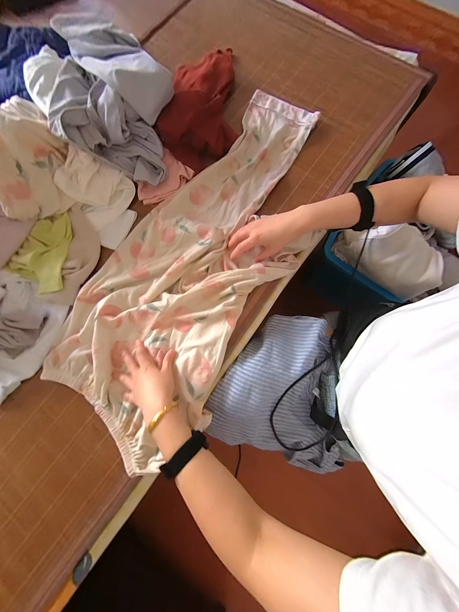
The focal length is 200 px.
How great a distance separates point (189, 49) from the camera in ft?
1.925

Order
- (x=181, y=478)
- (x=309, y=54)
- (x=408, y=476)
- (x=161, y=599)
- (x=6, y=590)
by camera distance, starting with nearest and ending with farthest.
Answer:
(x=408, y=476), (x=181, y=478), (x=6, y=590), (x=309, y=54), (x=161, y=599)

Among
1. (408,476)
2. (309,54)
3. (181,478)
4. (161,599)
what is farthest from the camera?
(161,599)

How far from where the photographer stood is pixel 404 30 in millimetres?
1285

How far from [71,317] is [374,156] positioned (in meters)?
0.861

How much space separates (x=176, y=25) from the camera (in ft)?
1.845

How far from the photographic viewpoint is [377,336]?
11.85 inches

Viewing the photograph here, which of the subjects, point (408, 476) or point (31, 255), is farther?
point (31, 255)

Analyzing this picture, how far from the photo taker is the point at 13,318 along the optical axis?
0.416 metres

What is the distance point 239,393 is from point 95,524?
36.3 cm

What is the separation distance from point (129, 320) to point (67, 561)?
45.4 cm

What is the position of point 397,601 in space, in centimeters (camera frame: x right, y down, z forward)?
(12.8, 22.4, 14.9)

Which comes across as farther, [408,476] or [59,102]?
[59,102]

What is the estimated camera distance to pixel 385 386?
0.244m

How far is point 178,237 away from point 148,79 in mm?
311

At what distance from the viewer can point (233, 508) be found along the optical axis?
0.247 metres

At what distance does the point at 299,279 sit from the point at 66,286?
897 mm

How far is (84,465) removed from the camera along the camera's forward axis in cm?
39.3

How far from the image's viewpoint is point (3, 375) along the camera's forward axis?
0.410 meters

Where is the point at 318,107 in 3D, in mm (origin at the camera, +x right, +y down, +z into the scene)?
(241, -540, 533)

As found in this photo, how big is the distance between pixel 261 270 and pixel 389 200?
245 millimetres

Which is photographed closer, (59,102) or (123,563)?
(59,102)

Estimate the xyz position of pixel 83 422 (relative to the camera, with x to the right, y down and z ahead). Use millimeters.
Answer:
(-303, 241, 409)
